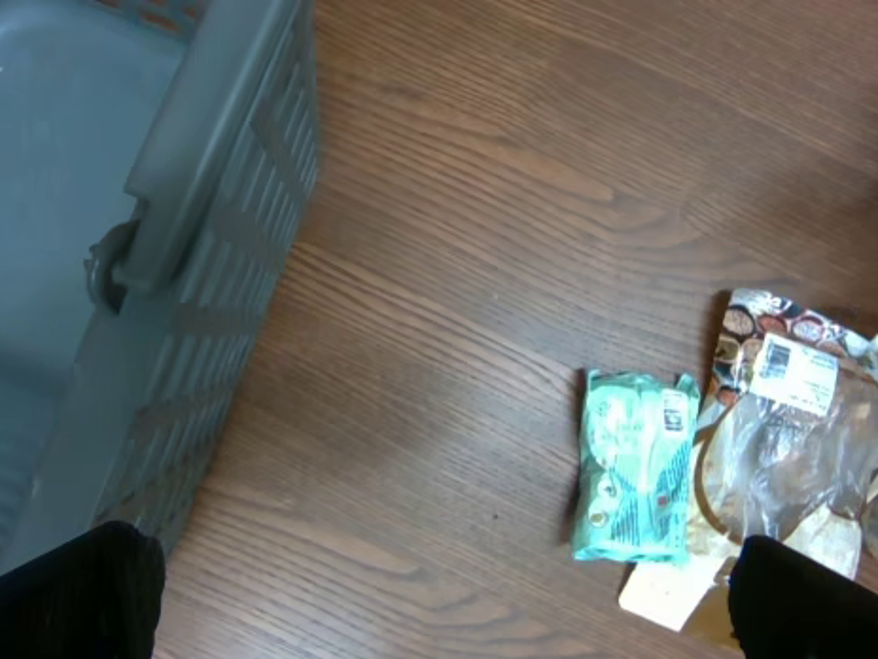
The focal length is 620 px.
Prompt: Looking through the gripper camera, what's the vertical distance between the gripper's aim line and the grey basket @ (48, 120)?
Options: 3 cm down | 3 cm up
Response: 3 cm up

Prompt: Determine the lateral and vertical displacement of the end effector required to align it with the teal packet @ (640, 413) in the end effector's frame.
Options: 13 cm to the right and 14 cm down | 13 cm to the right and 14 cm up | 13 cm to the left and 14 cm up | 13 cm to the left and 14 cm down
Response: 13 cm to the right and 14 cm down

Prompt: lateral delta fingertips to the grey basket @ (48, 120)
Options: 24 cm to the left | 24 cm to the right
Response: 24 cm to the left

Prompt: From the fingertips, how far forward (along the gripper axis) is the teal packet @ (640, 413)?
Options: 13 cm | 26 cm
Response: 26 cm

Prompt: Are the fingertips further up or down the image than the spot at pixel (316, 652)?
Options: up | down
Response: up

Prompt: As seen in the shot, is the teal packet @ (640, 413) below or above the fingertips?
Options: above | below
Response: above

